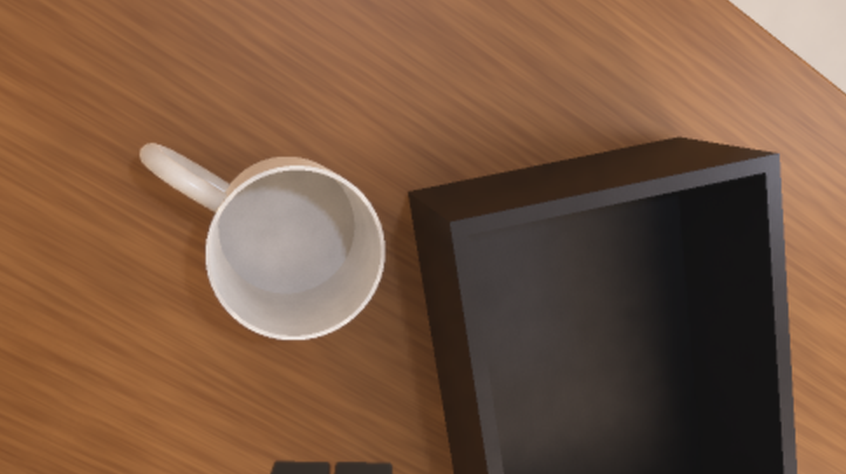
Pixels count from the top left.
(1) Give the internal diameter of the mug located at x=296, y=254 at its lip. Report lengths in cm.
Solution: 8 centimetres
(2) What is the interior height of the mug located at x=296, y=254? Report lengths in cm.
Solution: 6 centimetres
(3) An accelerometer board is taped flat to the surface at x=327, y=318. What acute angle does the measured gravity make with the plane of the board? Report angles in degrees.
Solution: 3°
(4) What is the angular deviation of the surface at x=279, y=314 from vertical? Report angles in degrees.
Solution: 3°
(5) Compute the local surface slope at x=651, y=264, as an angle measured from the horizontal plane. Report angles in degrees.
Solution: 0°
